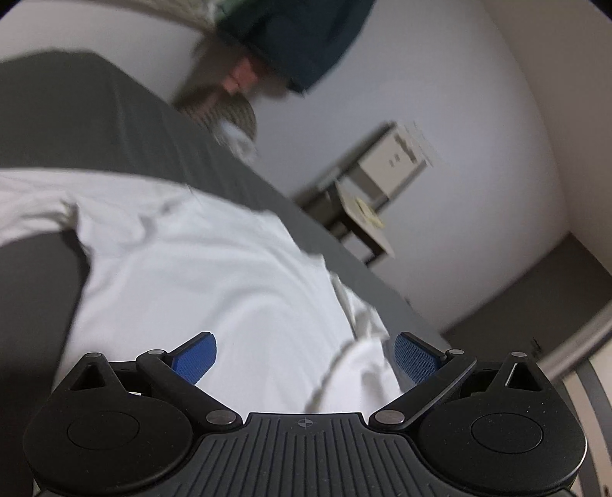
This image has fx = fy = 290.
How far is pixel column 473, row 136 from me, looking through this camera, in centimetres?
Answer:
174.9 cm
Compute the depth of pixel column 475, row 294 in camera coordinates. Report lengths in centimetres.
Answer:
274.9 cm
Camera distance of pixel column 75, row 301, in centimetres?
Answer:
17.5 cm
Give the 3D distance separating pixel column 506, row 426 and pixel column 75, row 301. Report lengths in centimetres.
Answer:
26.4 cm
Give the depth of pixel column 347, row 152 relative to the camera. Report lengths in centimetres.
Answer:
178.3 cm
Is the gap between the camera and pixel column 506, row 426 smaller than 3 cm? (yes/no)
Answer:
No
